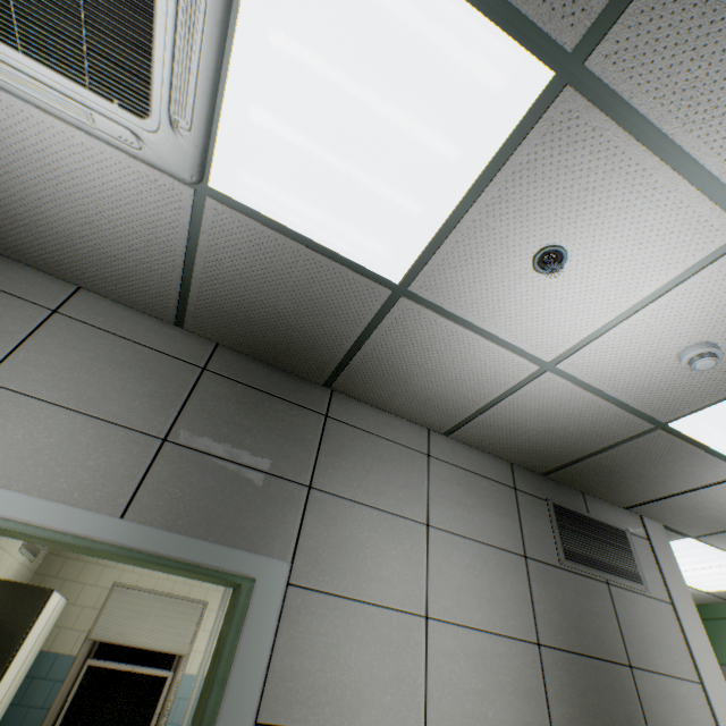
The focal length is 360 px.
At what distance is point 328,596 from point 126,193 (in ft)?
7.01

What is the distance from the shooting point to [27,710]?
4.26 m

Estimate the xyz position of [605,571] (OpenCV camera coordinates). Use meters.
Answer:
(1.86, 1.60, 2.79)

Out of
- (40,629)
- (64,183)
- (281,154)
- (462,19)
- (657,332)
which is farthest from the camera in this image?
(40,629)

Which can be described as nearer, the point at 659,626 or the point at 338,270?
the point at 338,270

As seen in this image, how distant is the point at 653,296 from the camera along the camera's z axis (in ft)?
5.56

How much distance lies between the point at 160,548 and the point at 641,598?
136 inches

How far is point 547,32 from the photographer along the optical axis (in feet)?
3.53

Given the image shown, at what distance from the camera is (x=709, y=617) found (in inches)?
203

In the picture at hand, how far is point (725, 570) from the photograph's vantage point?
4152mm

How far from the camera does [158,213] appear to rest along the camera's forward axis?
5.53ft

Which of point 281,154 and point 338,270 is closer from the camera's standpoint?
point 281,154

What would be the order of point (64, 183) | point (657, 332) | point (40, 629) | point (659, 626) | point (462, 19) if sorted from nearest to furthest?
point (462, 19), point (64, 183), point (657, 332), point (659, 626), point (40, 629)

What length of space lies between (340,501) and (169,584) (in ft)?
16.6

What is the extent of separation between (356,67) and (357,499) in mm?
2051

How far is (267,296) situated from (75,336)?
105cm

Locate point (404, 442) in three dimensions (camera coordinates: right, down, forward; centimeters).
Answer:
(30, 57, 259)

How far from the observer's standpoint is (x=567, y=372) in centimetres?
212

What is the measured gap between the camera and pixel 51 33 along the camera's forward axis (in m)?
1.18

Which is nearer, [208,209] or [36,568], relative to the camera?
[208,209]

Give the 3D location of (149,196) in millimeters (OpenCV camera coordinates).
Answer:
(-960, -746, 1629)

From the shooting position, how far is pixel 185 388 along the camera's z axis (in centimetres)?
207

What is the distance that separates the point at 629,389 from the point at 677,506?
1888 mm
